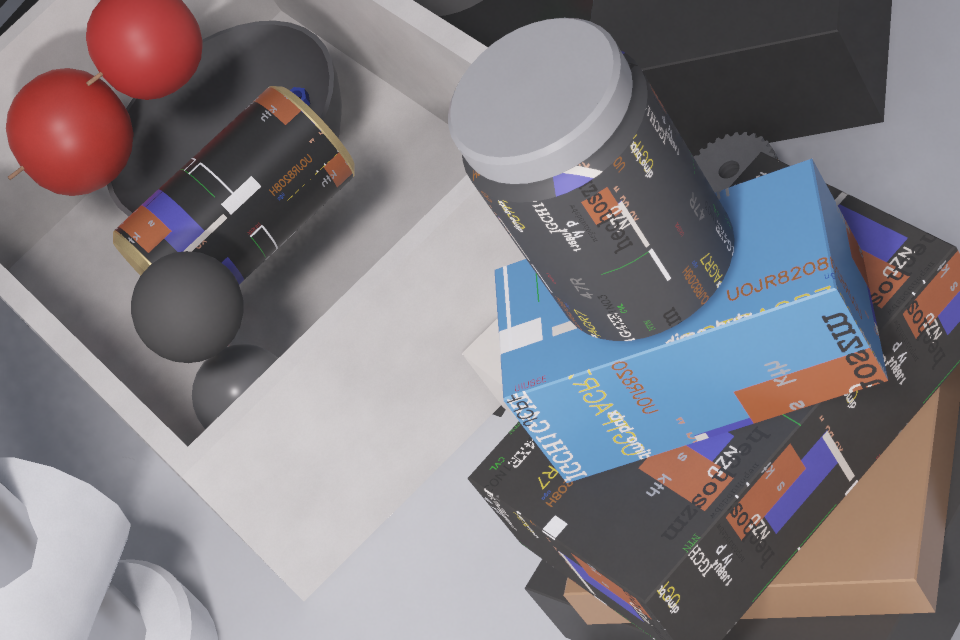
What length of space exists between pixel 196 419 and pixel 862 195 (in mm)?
384

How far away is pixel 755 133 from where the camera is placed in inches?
50.00

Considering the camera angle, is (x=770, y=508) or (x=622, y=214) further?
(x=770, y=508)

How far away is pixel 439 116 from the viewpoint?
1392 mm

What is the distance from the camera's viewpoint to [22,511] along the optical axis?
45.14 inches

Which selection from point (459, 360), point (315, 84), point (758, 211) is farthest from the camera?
point (315, 84)

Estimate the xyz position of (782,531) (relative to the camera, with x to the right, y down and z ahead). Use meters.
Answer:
(0.123, 0.086, 0.990)

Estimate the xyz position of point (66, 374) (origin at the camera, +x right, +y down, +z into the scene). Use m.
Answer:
(-0.239, 0.032, 1.414)

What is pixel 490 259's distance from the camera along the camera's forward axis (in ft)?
3.938

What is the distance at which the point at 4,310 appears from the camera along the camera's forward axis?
57.98 inches

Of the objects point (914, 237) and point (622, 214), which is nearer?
point (622, 214)

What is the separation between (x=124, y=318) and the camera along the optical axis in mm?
1415

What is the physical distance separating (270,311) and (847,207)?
1.430ft

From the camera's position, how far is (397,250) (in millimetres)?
1173

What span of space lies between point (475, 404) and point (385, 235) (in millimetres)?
158

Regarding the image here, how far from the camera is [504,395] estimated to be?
37.81 inches

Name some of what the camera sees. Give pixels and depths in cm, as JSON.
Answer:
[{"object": "jar", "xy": [591, 179], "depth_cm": 87.2}, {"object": "can", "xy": [242, 189], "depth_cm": 127.0}]
